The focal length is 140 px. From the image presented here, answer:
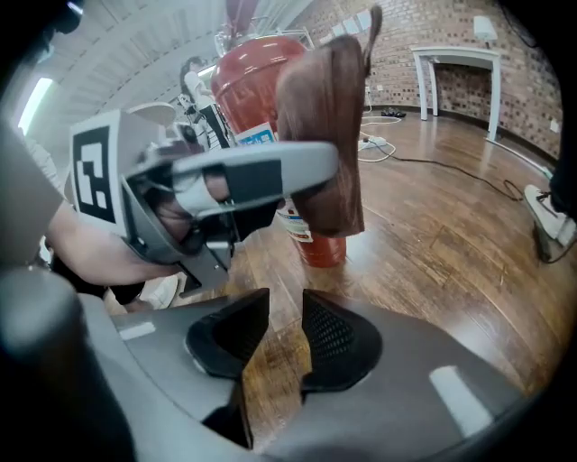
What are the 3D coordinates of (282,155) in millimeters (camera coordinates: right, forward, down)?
(-5, 81, -46)

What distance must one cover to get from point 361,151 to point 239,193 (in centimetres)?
83.0

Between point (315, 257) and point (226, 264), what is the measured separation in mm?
205

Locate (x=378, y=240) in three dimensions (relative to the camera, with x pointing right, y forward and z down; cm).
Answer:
(22.1, 30.5, 3.2)

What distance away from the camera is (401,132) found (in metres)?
0.711

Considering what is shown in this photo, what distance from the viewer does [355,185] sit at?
10.9cm

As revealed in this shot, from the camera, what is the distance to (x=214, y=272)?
11.0 centimetres

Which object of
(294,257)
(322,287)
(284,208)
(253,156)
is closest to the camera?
(253,156)

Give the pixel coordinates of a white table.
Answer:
(451,59)

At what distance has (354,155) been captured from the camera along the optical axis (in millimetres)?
102

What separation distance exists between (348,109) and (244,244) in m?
0.468

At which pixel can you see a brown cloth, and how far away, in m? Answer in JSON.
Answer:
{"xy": [329, 135], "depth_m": 0.093}

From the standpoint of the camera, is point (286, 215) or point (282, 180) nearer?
point (282, 180)

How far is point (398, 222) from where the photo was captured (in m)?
0.312

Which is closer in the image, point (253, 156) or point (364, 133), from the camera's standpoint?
point (253, 156)

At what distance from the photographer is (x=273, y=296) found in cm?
30.8

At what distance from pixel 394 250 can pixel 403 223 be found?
0.307 feet

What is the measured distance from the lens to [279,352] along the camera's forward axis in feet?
0.708

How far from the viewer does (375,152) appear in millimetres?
607

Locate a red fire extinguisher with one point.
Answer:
(256,81)
